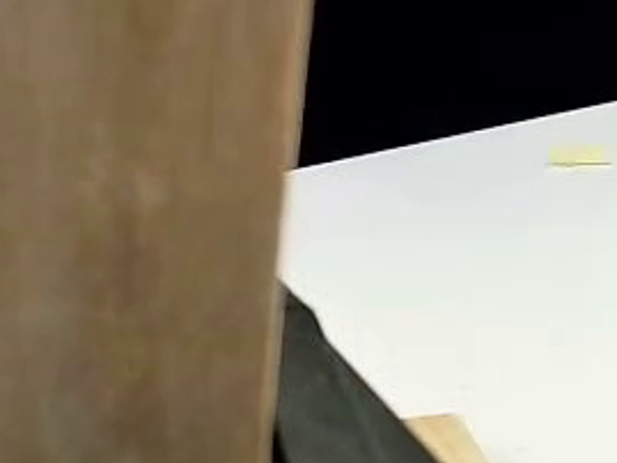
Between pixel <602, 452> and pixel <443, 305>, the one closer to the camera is pixel <602, 452>.
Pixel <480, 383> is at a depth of 34 centimetres.
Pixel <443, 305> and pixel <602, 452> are 10 centimetres apart.
